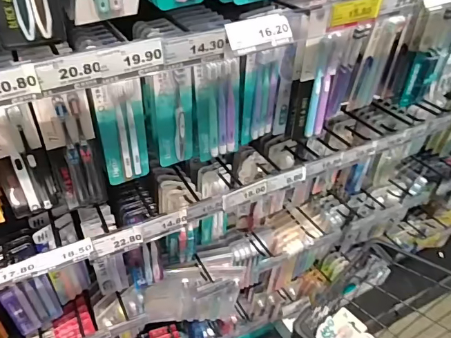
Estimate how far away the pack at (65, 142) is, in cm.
55.6
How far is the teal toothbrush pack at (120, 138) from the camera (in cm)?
59.2
